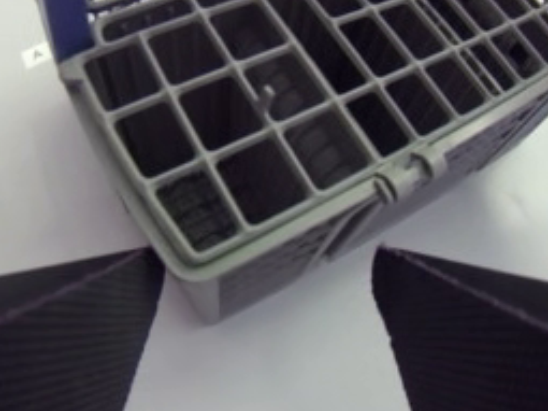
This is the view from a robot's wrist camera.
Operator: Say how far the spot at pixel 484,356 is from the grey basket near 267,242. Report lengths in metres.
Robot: Around 0.052 m.
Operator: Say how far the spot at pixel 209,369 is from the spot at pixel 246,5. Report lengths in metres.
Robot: Around 0.150 m.
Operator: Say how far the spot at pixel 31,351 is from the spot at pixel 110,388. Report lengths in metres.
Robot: Around 0.030 m.
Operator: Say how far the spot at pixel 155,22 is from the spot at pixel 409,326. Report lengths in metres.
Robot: Around 0.097 m.
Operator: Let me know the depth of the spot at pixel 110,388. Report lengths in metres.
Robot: Around 0.083 m.
